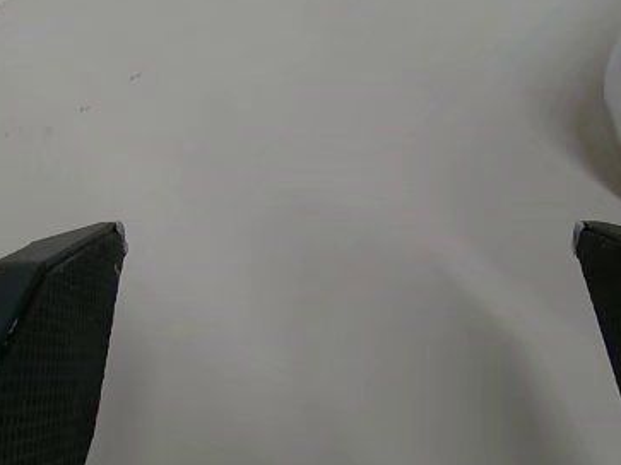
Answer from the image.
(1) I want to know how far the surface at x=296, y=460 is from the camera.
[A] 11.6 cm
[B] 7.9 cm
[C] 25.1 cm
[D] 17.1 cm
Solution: A
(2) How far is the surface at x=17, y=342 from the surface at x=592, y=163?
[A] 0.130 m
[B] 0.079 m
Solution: A
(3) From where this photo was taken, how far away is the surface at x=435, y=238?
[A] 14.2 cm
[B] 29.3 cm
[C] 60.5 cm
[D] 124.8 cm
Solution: A
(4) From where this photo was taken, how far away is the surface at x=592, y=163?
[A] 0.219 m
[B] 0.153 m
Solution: B
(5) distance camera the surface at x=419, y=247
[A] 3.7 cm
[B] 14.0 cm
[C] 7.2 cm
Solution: B
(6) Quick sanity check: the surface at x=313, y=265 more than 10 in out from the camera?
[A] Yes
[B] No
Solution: B
